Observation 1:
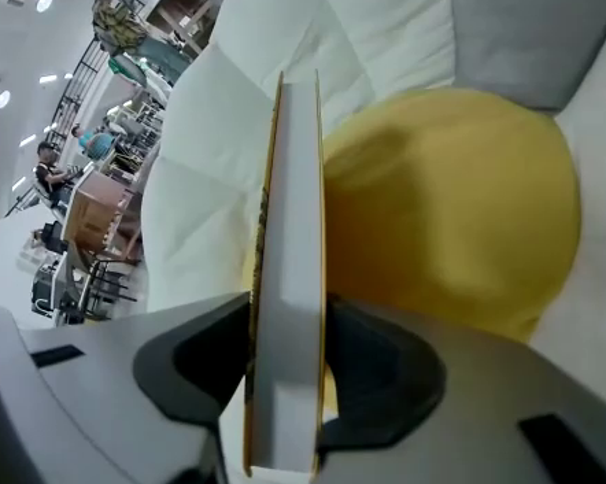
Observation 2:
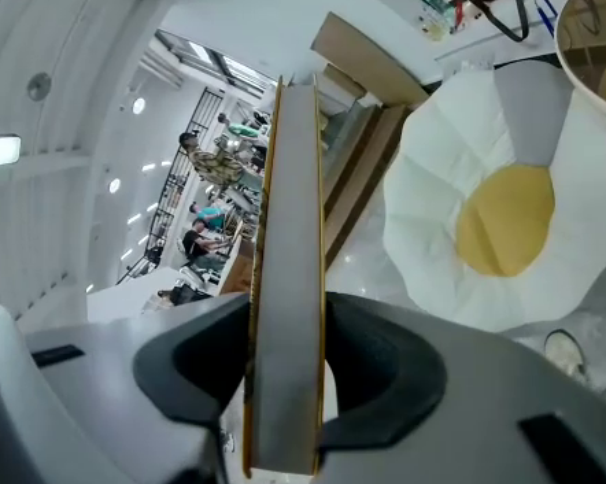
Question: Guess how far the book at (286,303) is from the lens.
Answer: Depth: 9.7 centimetres.

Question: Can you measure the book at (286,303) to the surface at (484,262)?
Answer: 74.5 centimetres

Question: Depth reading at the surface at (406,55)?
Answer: The surface at (406,55) sits about 99.0 centimetres away.

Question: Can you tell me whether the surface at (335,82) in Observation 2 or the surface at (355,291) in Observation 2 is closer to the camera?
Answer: Going with the surface at (355,291) in Observation 2.

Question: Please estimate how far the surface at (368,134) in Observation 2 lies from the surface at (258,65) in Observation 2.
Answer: 208.1 centimetres

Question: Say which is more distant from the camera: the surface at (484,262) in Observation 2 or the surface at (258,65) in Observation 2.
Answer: My answer is the surface at (258,65) in Observation 2.

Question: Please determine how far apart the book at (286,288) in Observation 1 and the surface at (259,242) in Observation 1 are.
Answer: Close to 2.5 centimetres.

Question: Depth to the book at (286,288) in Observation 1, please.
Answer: Depth: 9.7 centimetres.

